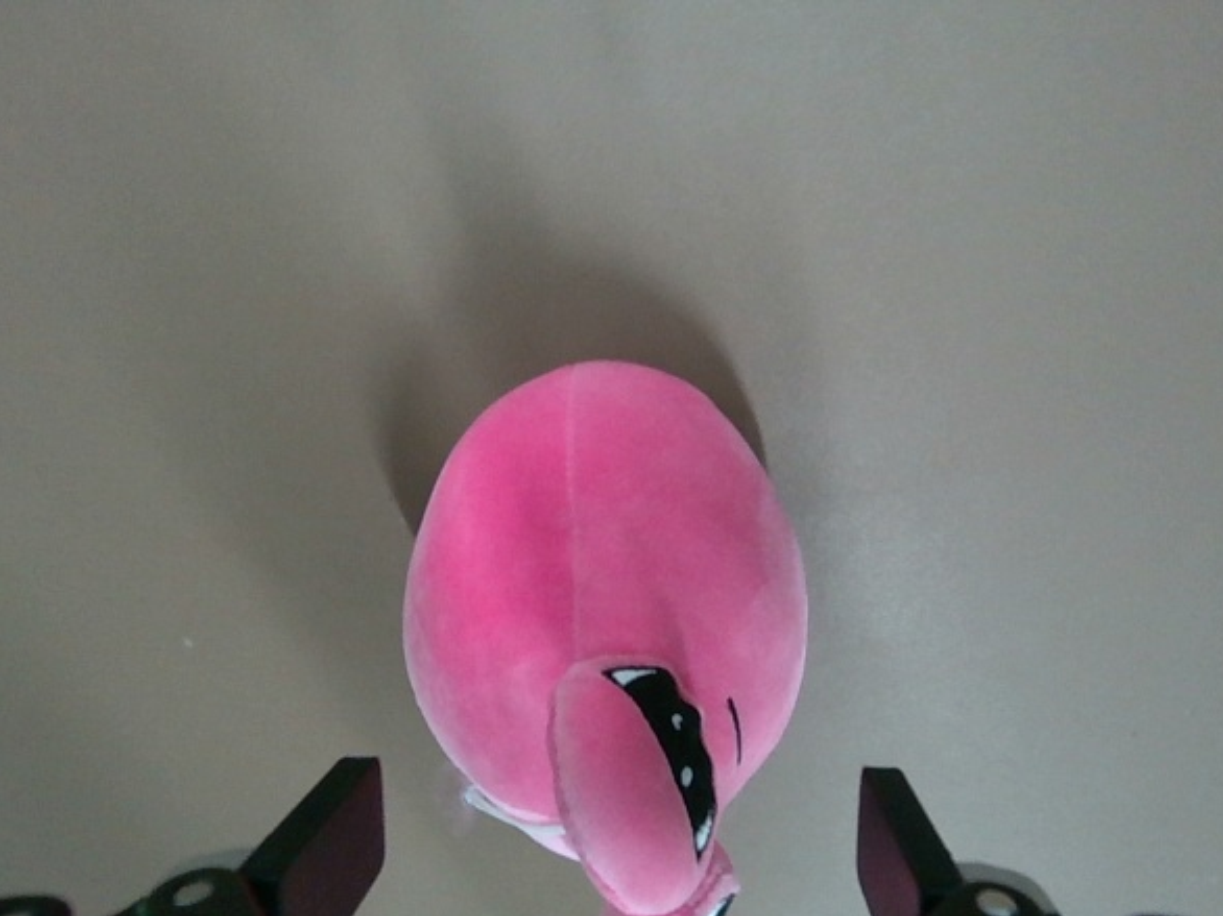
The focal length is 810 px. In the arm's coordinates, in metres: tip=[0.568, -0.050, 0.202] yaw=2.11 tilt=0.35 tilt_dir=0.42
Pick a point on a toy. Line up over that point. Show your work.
Toy: pixel (604, 587)
Going straight down, the gripper lands at: (631, 731)
Gap right in the image ≈ -0.011 m
Gap up in the image ≈ 0.013 m
Image right, in the arm's axes = (cos(yaw), sin(yaw)) = (cos(2.11), sin(2.11)) = (-0.513, 0.858)
Image up, in the arm's axes = (-sin(yaw), cos(yaw)) = (-0.858, -0.513)
Move = gap right × image right + gap up × image up = -0.011 × (-0.513, 0.858) + 0.013 × (-0.858, -0.513) = (-0.006, -0.016) m
New position = tip + move = (0.568, -0.050) + (-0.006, -0.016) = (0.562, -0.066) m
Length of the move = √((-0.006)² + (-0.016)²) = 0.017 m
Lined up before the move (within 0.02 m)? 0.017 < 0.02, so yes
